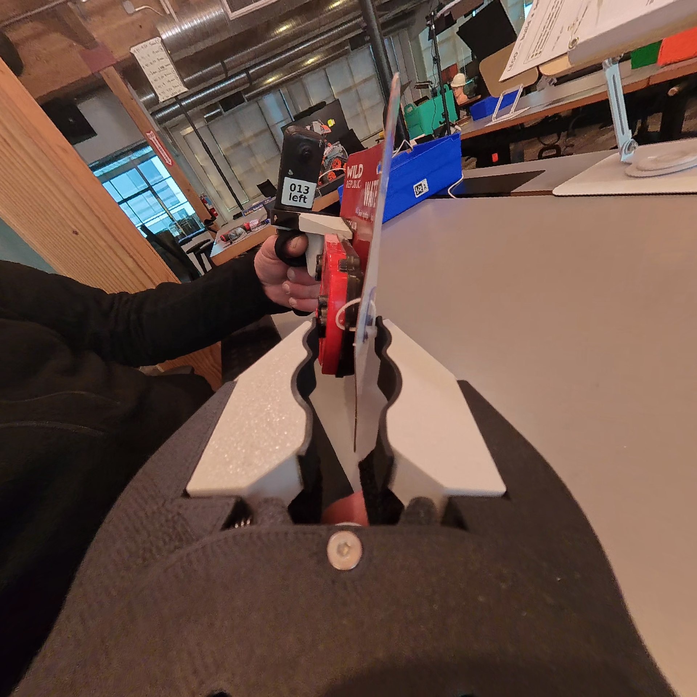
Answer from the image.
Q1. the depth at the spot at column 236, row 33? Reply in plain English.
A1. 376 cm or so.

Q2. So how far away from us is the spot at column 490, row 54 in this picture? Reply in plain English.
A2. The camera is 174 cm from the spot at column 490, row 54.

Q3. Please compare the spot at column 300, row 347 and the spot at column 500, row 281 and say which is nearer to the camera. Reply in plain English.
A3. The closer one is the spot at column 300, row 347.

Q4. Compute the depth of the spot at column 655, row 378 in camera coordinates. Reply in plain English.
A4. It's 20 cm away.

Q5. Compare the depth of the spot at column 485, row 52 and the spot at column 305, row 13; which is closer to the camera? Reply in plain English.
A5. Pretty sure it's the spot at column 485, row 52.

